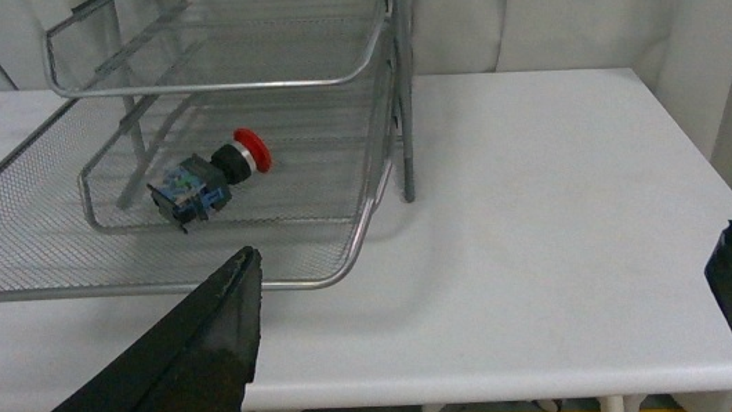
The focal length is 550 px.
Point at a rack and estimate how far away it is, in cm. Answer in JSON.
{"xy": [278, 39], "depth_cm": 67.7}
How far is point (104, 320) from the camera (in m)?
0.414
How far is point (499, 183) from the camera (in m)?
0.550
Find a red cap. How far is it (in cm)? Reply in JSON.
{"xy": [245, 136], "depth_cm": 39.8}
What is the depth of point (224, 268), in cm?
9.0
